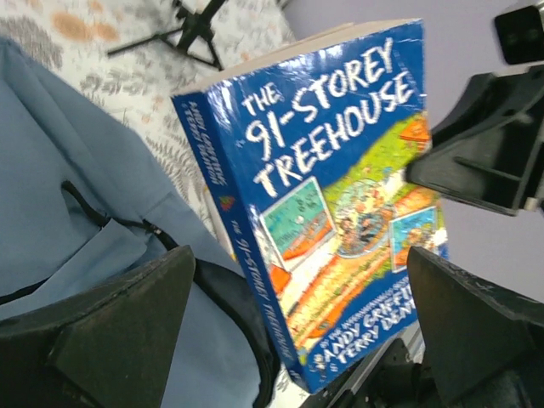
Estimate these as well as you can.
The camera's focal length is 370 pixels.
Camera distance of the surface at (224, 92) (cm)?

15.4

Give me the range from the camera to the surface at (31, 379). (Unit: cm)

6.5

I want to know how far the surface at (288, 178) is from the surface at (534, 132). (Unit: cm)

17.1

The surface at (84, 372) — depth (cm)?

8.0

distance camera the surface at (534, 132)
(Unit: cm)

22.3

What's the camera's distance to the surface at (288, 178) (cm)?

18.0

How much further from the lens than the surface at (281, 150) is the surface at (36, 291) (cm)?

7.6

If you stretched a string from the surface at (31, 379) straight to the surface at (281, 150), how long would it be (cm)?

13.1

